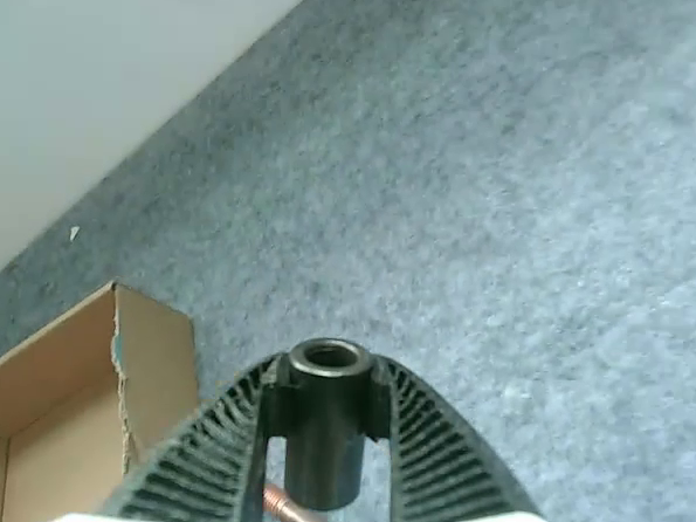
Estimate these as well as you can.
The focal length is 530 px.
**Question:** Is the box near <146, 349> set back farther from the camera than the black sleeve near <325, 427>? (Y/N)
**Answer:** Y.

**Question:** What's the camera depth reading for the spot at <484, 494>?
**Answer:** 8.0 centimetres.

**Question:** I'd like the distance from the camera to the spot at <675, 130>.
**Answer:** 19.7 centimetres.

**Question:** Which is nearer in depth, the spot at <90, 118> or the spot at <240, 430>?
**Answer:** The spot at <240, 430>.

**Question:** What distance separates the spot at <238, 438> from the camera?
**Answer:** 9.4 centimetres.

